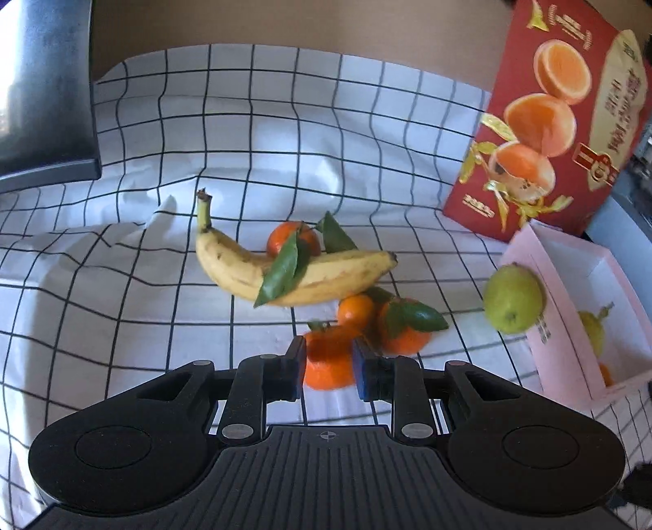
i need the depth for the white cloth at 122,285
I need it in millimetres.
209 mm
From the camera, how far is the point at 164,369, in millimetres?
186 mm
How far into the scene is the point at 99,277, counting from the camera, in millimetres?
195 mm
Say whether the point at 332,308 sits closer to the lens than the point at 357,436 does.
no
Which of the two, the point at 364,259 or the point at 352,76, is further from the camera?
the point at 352,76
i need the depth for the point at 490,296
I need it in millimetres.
246 mm
